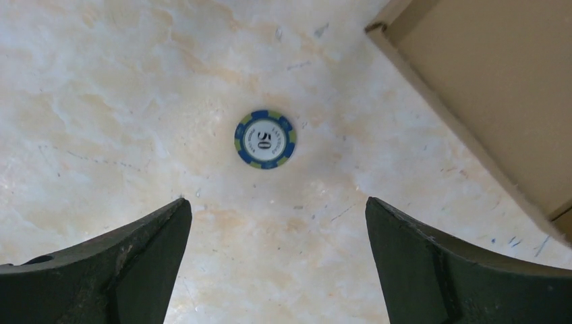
**Question:** Does the right half of the photo contain more or less of the plain brown corrugated-cardboard box located at (481, 52) than the left half?
**Answer:** more

**Question:** Taking min over x of the image's centre point and the plain brown corrugated-cardboard box located at (481, 52), which would be picked, the object or the centre?
**Answer:** the centre

